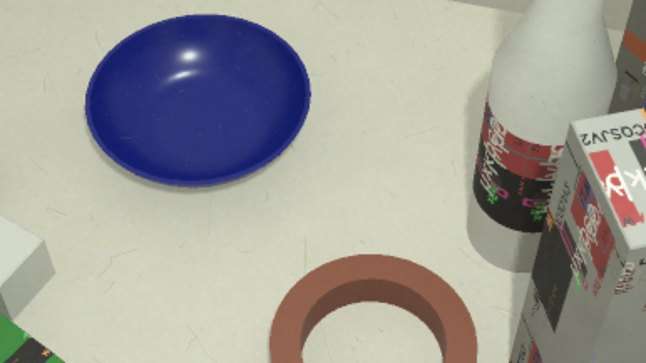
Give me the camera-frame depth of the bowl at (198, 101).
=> 28.8 in
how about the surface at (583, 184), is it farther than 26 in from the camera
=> no
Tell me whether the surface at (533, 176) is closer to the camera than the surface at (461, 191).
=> yes
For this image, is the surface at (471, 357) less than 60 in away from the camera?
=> yes
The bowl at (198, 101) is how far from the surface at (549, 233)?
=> 11.4 in
